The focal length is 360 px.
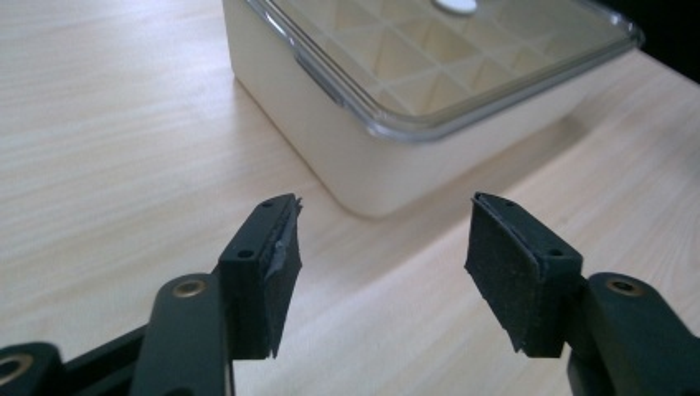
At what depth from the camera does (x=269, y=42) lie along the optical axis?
208 millimetres

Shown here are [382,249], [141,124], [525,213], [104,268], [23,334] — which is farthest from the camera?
[141,124]

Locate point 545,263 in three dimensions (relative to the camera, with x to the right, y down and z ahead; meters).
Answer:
(0.038, 0.013, 0.069)

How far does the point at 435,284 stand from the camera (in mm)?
207

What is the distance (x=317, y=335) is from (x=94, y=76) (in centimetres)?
24.1

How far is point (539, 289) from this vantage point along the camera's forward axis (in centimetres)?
7.0

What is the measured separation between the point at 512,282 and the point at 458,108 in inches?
4.61

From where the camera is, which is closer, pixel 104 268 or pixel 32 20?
pixel 104 268

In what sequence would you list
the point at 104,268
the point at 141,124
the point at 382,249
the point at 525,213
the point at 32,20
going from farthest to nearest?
the point at 32,20 > the point at 141,124 > the point at 382,249 > the point at 104,268 > the point at 525,213

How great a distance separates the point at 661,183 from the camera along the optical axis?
0.31 m

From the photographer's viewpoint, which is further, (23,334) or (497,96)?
(497,96)

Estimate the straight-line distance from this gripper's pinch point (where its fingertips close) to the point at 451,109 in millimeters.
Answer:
89

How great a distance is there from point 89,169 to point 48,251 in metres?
0.05

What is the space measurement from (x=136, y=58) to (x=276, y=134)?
0.13m

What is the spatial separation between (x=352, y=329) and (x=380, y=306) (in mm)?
20

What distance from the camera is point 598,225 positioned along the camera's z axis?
0.27m

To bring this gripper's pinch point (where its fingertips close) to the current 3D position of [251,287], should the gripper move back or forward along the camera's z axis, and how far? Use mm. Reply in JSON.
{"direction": "back", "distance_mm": 41}

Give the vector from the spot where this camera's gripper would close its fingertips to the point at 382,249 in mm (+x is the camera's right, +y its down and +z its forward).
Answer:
(10, 25, 102)

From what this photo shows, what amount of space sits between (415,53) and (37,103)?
260 millimetres

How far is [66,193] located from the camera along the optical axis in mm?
195

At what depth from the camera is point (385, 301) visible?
195mm

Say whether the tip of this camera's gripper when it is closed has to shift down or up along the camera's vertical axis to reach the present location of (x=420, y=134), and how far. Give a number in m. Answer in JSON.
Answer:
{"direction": "up", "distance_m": 0.035}

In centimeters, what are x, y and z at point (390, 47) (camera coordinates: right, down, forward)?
(3.4, -12.1, 28.8)

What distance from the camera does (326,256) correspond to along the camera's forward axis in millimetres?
204

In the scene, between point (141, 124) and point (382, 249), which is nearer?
point (382, 249)

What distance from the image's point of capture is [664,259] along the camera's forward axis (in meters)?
0.26

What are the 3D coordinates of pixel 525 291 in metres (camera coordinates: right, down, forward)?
(0.037, 0.020, 0.074)
